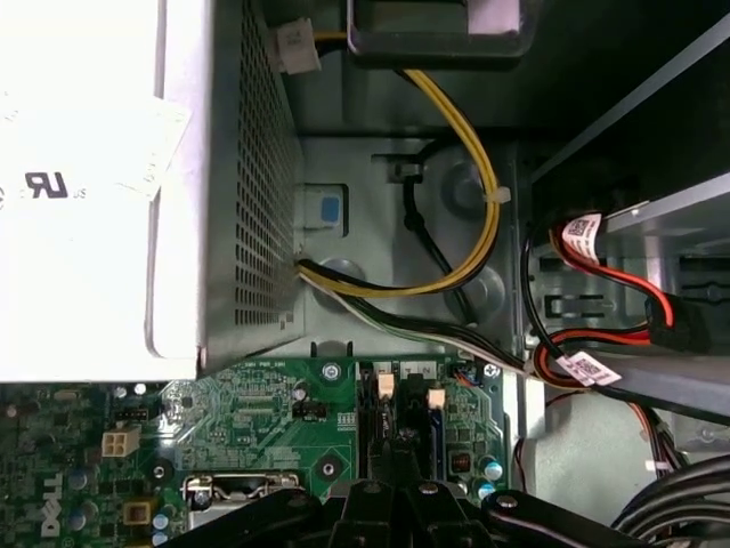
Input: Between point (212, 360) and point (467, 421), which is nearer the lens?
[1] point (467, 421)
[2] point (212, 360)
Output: 2
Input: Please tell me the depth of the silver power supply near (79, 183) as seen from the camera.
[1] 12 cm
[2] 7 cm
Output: 2
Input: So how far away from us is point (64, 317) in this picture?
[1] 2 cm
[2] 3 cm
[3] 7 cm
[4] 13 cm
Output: 3
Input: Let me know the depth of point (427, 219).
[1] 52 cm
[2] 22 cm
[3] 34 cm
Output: 2
